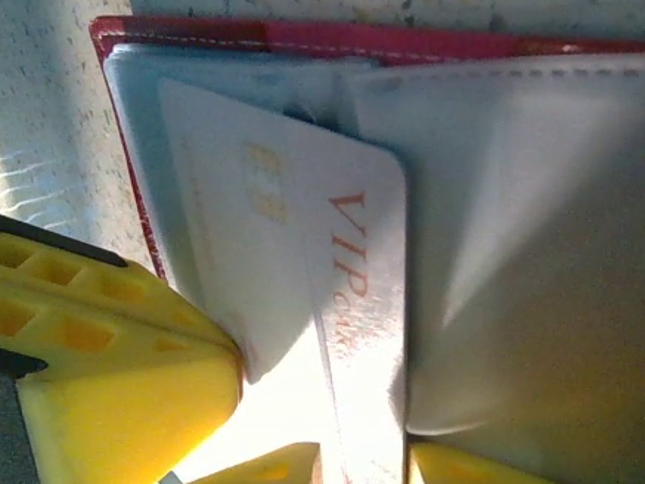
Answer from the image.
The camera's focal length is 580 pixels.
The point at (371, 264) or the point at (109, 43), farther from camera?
point at (109, 43)
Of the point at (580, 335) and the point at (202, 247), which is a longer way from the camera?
point at (202, 247)
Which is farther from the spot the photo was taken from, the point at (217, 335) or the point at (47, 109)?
point at (47, 109)
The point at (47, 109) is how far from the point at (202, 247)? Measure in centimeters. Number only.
12.3
